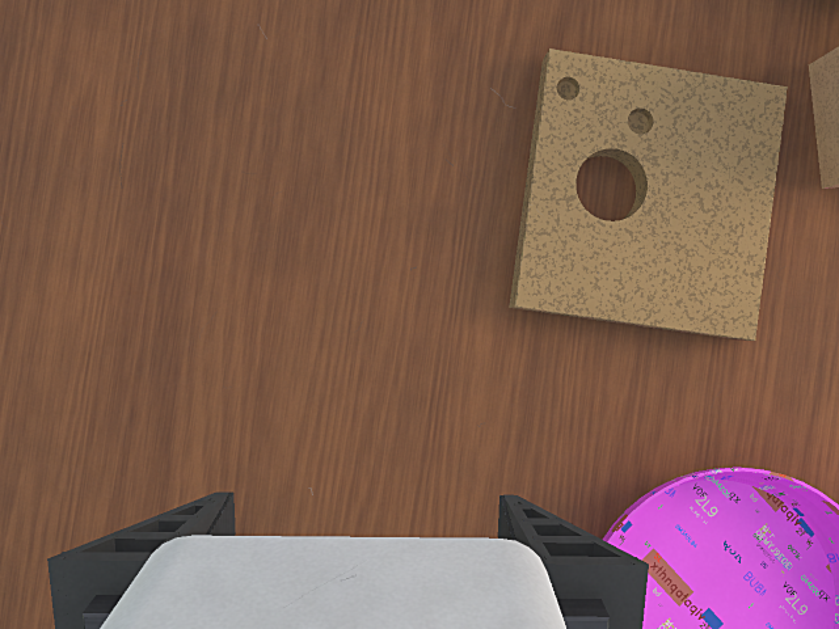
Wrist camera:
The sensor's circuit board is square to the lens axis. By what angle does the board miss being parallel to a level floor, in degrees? approx. 3°
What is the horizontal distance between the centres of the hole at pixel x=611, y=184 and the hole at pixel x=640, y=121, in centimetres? approx. 3.4 centimetres
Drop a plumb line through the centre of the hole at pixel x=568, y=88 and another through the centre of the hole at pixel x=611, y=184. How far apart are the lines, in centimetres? approx. 5.0 centimetres
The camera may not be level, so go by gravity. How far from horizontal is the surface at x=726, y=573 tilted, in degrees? approx. 0°
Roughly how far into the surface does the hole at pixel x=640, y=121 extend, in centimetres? approx. 0.6 centimetres
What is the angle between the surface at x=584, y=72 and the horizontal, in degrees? approx. 0°
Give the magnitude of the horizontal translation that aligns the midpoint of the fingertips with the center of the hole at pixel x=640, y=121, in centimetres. approx. 19.3 centimetres
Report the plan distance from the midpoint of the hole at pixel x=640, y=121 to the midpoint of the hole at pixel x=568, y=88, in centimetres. approx. 3.8 centimetres
